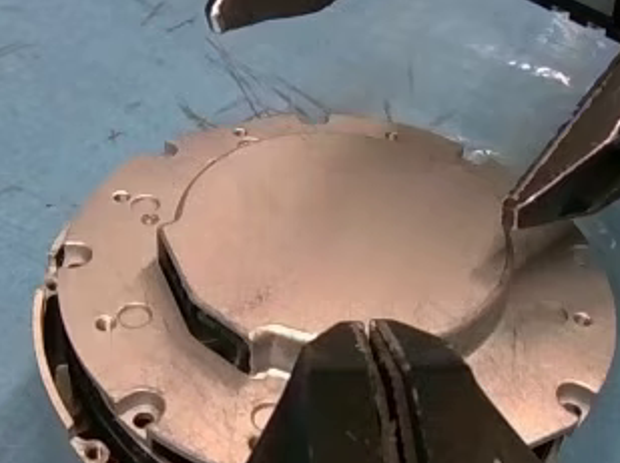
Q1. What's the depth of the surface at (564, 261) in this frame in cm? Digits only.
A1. 13.8

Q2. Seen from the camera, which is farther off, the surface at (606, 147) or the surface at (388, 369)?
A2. surface at (606, 147)

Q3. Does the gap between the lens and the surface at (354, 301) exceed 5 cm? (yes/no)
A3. Yes.

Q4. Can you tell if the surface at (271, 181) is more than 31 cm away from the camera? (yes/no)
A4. No.

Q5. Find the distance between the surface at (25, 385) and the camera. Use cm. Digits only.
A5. 15.5

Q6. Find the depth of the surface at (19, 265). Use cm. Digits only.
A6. 17.8

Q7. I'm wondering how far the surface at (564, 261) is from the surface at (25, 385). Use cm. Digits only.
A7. 10.5

